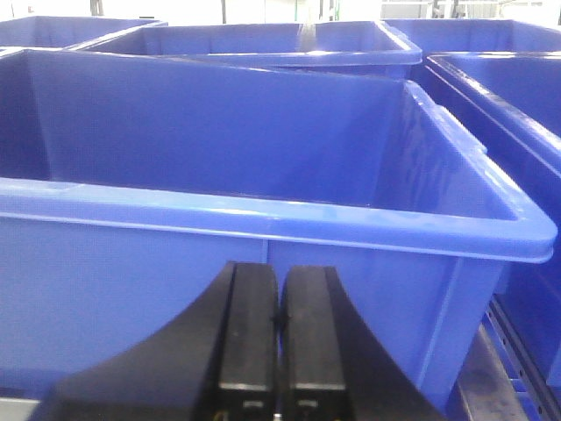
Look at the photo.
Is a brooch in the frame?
Nope
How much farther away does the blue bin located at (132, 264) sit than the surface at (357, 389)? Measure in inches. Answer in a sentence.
How much farther the blue bin located at (132, 264) is than the surface at (357, 389) from the camera: 6.8in.
